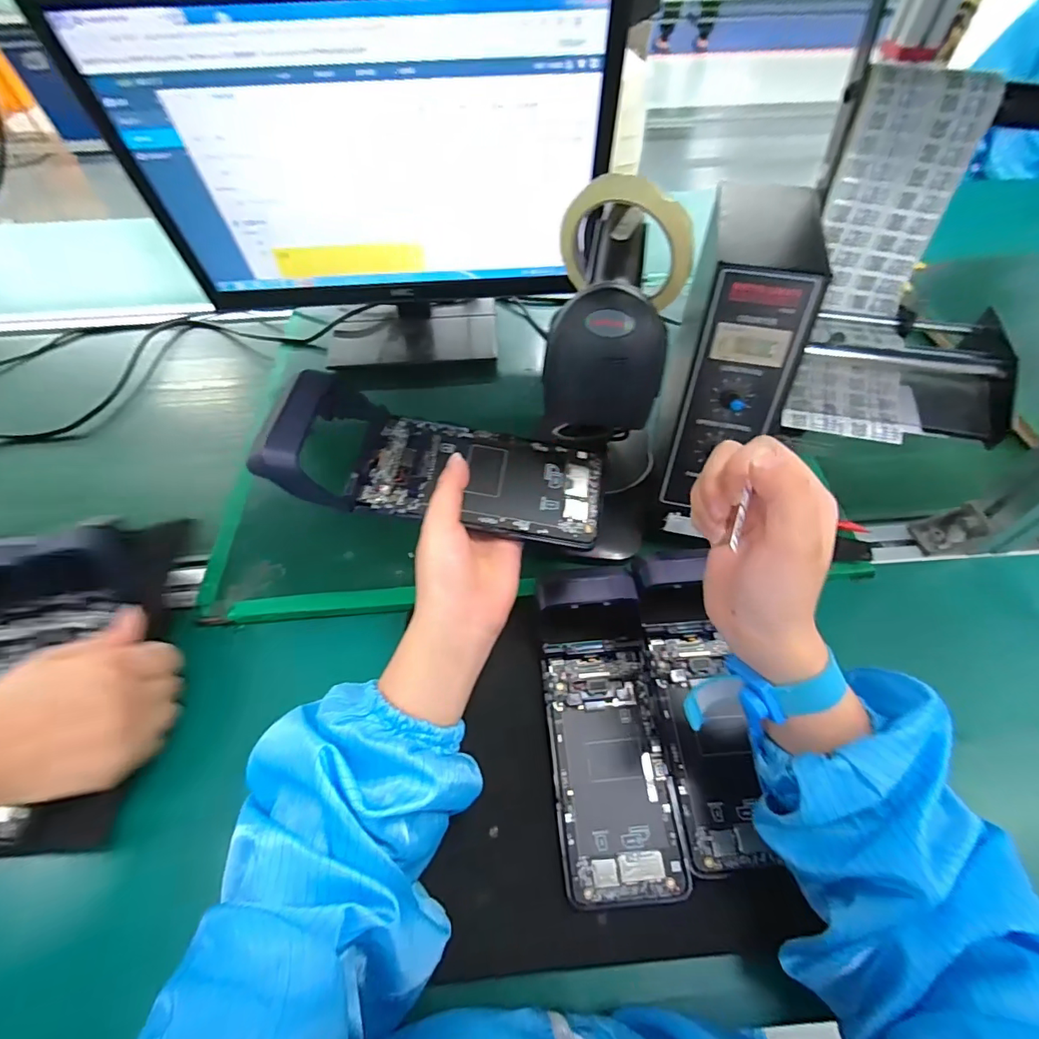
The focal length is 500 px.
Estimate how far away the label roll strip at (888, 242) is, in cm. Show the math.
Opposite edges: (933, 65), (842, 438)
Actual span ≈ 28.4 cm
Span in pixels = √((933 - 842)² + (438 - 65)²) = 384 px
Distance from the camera = focal length × actual span / span in pixels = 500 × 28.4 / 384 = 37.0 cm
